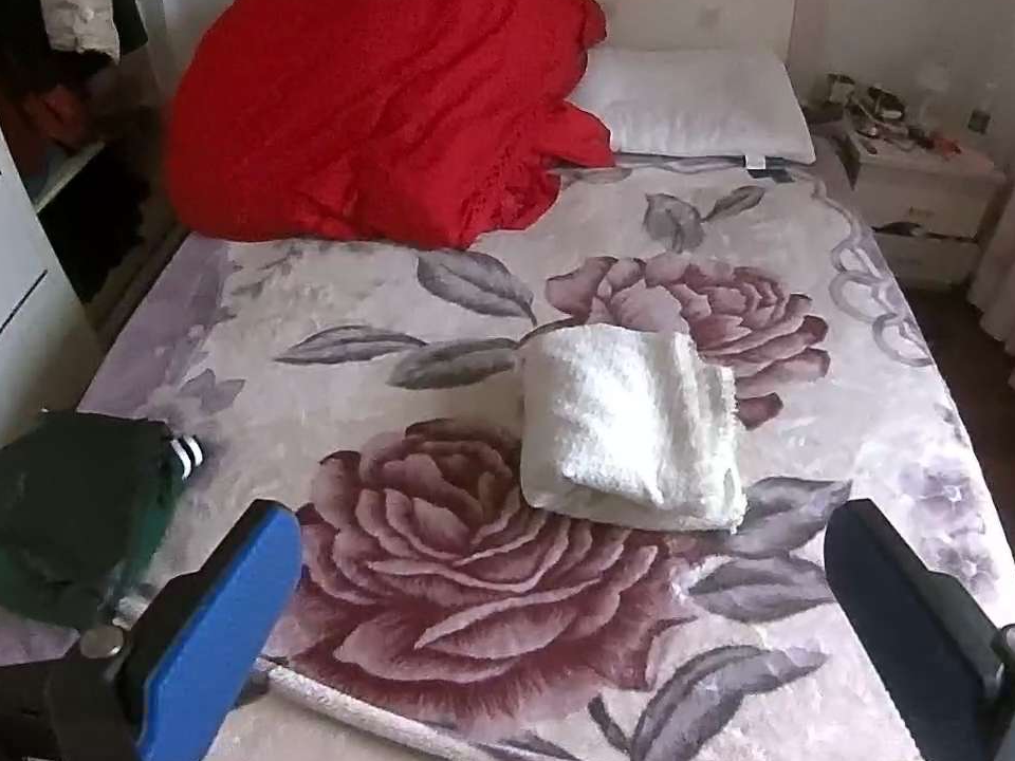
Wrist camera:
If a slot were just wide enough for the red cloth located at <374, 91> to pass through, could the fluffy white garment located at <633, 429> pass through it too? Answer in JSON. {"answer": "yes"}
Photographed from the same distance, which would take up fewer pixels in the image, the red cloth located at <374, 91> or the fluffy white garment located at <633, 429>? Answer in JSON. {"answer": "the fluffy white garment"}
